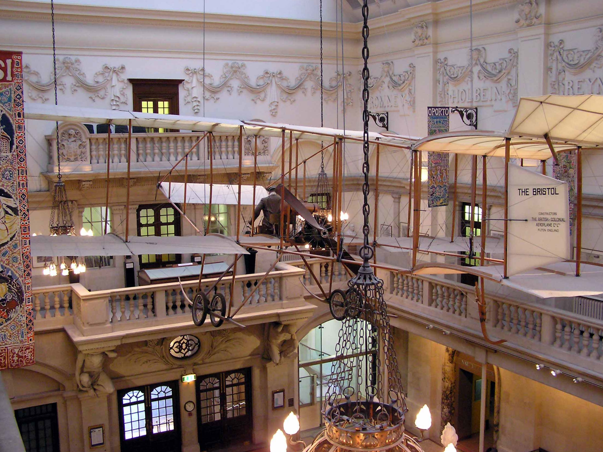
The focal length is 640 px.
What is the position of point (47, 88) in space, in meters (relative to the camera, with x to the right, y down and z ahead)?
(-5.92, -3.21, 14.95)

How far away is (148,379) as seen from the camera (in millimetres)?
13902

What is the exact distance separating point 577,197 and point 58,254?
6.60 m

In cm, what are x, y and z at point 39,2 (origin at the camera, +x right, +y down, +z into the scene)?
(-586, -500, 1438)

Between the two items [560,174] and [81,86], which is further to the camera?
[81,86]

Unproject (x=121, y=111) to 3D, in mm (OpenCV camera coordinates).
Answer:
(-2796, -1776, 9989)

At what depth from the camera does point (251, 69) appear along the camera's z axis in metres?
17.3

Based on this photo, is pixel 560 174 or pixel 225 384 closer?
pixel 560 174

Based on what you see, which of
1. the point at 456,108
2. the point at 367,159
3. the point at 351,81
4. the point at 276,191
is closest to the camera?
the point at 367,159

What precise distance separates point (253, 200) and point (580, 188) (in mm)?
4773

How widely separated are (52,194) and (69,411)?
4.80m

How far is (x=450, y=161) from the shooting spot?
51.2 feet

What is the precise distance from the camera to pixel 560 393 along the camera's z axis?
12178 millimetres

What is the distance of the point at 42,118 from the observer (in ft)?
31.2

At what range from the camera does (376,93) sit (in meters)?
18.1

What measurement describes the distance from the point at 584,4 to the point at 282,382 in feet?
33.7

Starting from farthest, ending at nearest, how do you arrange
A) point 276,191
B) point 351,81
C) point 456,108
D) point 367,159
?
point 351,81 → point 456,108 → point 276,191 → point 367,159

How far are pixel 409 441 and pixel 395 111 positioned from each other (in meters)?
13.6

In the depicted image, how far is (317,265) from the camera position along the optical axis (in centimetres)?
1533

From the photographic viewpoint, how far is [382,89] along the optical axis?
17768 mm

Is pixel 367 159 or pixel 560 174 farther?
pixel 560 174

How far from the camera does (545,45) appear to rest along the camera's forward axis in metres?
13.0

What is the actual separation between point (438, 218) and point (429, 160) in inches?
170
